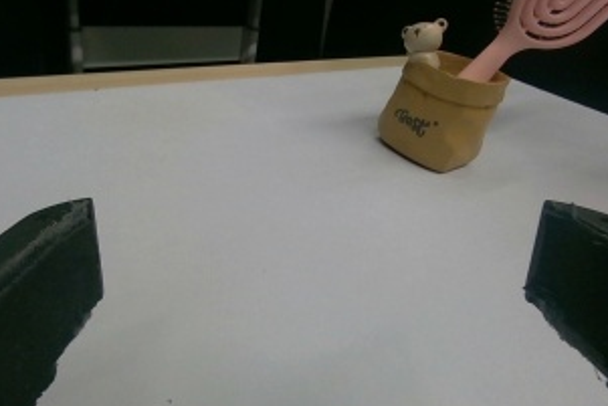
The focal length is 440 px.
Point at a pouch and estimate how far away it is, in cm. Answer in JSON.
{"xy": [439, 116], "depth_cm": 32.9}
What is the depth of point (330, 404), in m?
0.168
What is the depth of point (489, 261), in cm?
26.4
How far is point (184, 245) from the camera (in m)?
0.233
